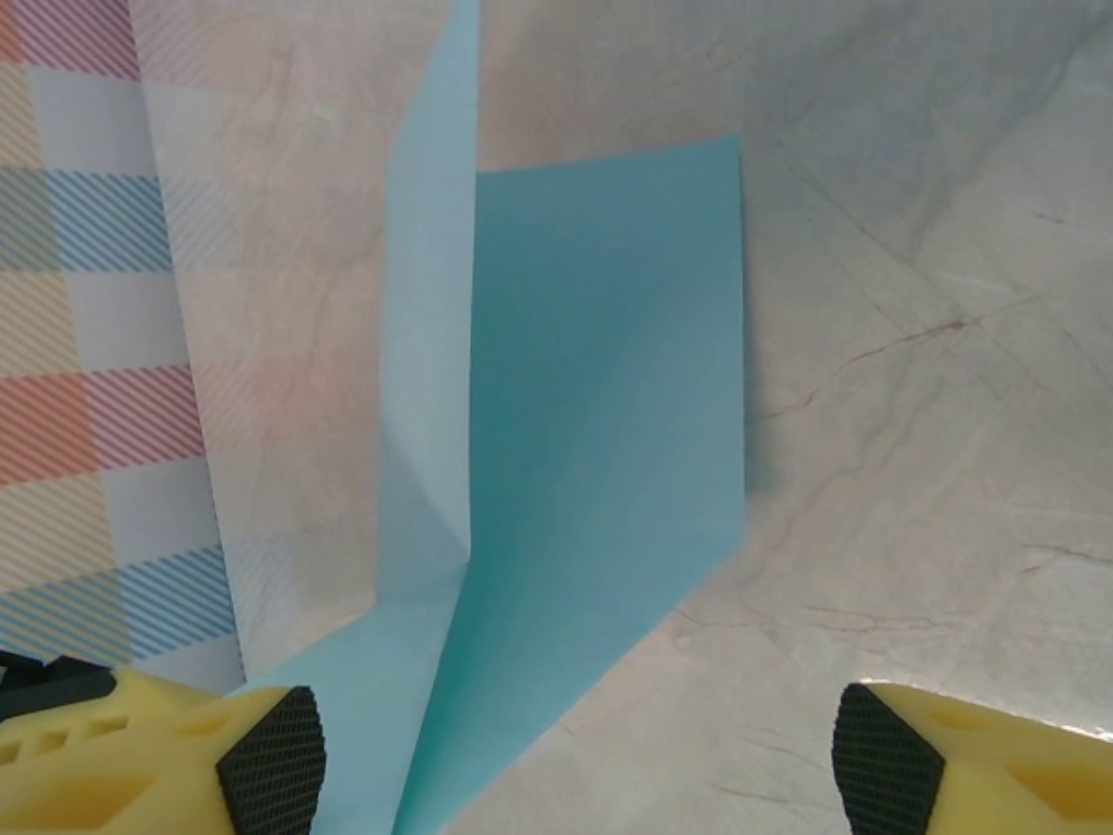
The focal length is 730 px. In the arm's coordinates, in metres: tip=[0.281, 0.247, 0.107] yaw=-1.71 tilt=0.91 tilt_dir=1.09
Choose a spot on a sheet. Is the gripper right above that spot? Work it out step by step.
Sheet: at (593, 408)
Spot straight below the gripper: (929, 552)
Error right in the image: about -0.103 m
Error up in the image: about 0.021 m
Image right, in the arm's axes = (cos(yaw), sin(yaw)) = (cos(-1.71), sin(-1.71)) = (-0.139, -0.990)
Image up, in the arm's axes = (-sin(yaw), cos(yaw)) = (0.990, -0.139)
Move = error right * image right + error up * image up = -0.103 * (-0.139, -0.990) + 0.021 * (0.990, -0.139) = (0.035, 0.099) m
Target = tip + move = (0.281, 0.247) + (0.035, 0.099) = (0.316, 0.346) m
Distance to move = sqrt(0.035^2 + 0.099^2) = 0.105 m
Lined up (within 0.02 m)? 0.105 >= 0.02, so no
